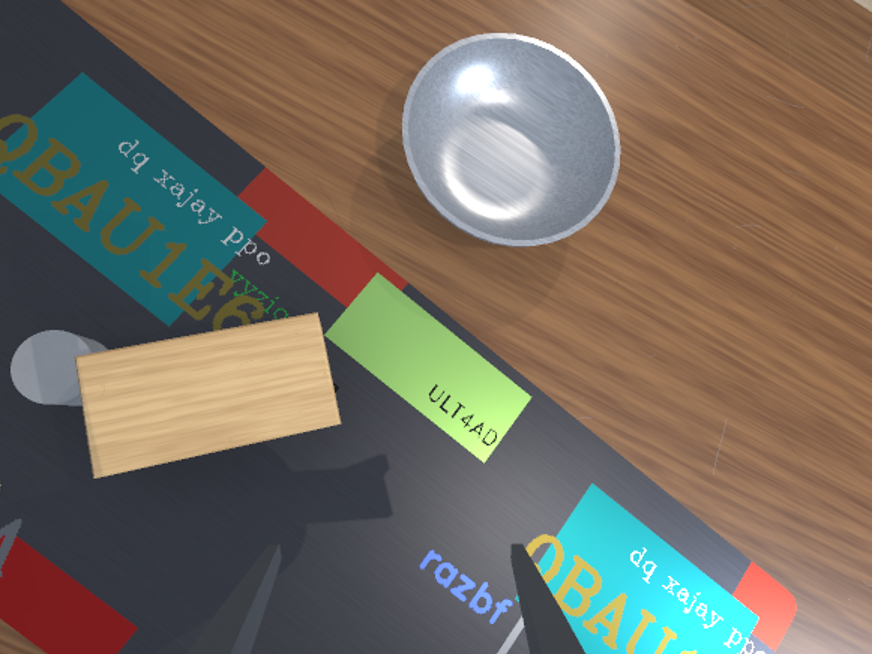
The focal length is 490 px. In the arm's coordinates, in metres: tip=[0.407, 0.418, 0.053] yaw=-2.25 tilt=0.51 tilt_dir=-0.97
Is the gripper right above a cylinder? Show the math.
Cylinder: at (51, 366)
Going straight down, the gripper lands at: (378, 505)
Gap right in the image ≈ -0.139 m
Gap up in the image ≈ 0.065 m
Image right, in the arm's axes = (cos(yaw), sin(yaw)) = (cos(-2.25), sin(-2.25)) = (-0.628, -0.778)
Image up, in the arm's axes = (-sin(yaw), cos(yaw)) = (0.778, -0.628)
Move = gap right × image right + gap up × image up = -0.139 × (-0.628, -0.778) + 0.065 × (0.778, -0.628) = (0.138, 0.067) m
Goal = tip + move = (0.407, 0.418) + (0.138, 0.067) = (0.545, 0.485) m
Length of the move = √(0.138² + 0.067²) = 0.153 m
Lined up (within 0.02 m)? 0.153 ≥ 0.02, so no
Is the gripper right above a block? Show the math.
Block: at (204, 393)
Going straight down, the gripper lands at: (378, 505)
Gap right in the image ≈ -0.073 m
Gap up in the image ≈ 0.053 m
Image right, in the arm's axes = (cos(yaw), sin(yaw)) = (cos(-2.25), sin(-2.25)) = (-0.628, -0.778)
Image up, in the arm's axes = (-sin(yaw), cos(yaw)) = (0.778, -0.628)
Move = gap right × image right + gap up × image up = -0.073 × (-0.628, -0.778) + 0.053 × (0.778, -0.628) = (0.087, 0.024) m
Goal = tip + move = (0.407, 0.418) + (0.087, 0.024) = (0.494, 0.442) m
Length of the move = √(0.087² + 0.024²) = 0.090 m
Lined up (within 0.02 m)? 0.090 ≥ 0.02, so no
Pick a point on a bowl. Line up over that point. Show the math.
Bowl: at (511, 140)
Going straight down, the gripper lands at: (378, 505)
Gap right in the image ≈ 0.073 m
Gap up in the image ≈ 0.196 m
Image right, in the arm's axes = (cos(yaw), sin(yaw)) = (cos(-2.25), sin(-2.25)) = (-0.628, -0.778)
Image up, in the arm's axes = (-sin(yaw), cos(yaw)) = (0.778, -0.628)
Move = gap right × image right + gap up × image up = 0.073 × (-0.628, -0.778) + 0.196 × (0.778, -0.628) = (0.107, -0.180) m
Goal = tip + move = (0.407, 0.418) + (0.107, -0.180) = (0.514, 0.238) m
Length of the move = √(0.107² + (-0.180)²) = 0.209 m
Lined up to begin with (within 0.02 m)? 0.209 ≥ 0.02, so no
